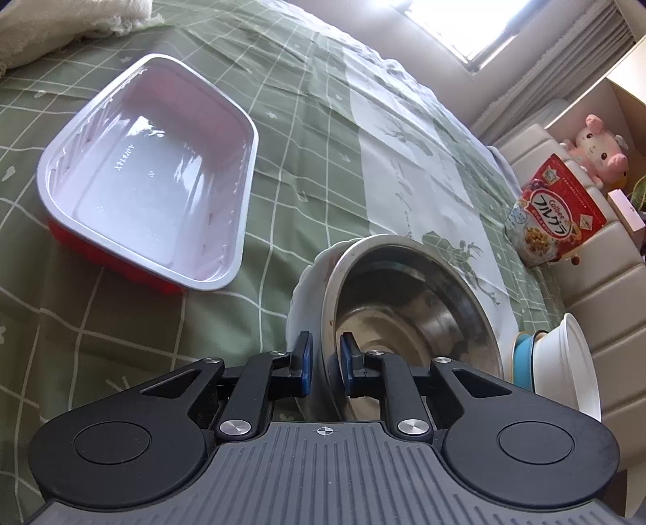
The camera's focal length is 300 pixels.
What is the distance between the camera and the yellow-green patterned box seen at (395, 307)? no yellow-green patterned box visible
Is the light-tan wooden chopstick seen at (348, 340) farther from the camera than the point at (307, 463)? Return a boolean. not visible
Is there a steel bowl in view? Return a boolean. true
